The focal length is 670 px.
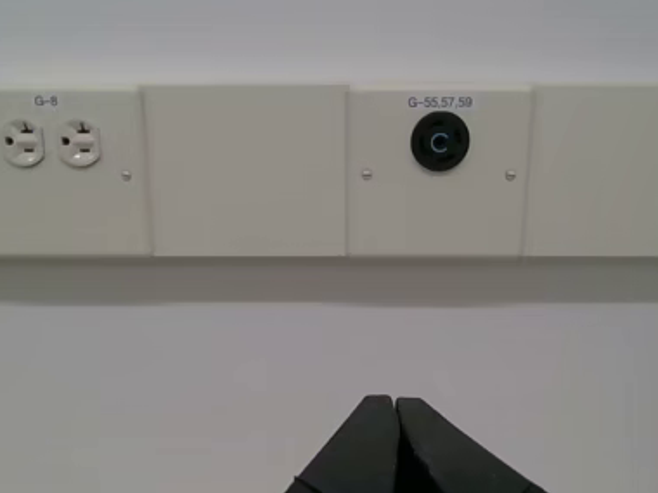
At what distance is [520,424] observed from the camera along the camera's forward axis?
22.35 inches

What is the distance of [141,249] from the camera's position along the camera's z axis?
498 mm

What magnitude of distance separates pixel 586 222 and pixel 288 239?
22.1 cm

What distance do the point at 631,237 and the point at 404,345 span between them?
0.630ft

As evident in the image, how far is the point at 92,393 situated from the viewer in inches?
21.85

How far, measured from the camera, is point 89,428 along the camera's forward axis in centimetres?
56.2

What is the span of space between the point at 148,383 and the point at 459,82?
34.3cm

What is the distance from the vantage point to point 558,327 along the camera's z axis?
0.550 meters

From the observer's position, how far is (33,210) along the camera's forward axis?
0.490 m

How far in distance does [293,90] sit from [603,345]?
325 mm

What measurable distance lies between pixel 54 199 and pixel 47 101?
0.224 feet

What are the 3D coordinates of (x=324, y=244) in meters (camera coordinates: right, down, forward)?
(-0.004, 0.000, 0.500)

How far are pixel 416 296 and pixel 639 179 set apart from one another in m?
0.186

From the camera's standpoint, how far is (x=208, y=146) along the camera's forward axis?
1.573 ft

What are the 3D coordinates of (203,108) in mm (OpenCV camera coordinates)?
(-86, -94, 473)

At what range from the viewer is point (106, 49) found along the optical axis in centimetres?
50.0

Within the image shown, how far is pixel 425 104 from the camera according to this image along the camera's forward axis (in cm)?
47.6

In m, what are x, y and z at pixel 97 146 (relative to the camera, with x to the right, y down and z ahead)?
(-0.161, -0.069, 0.478)
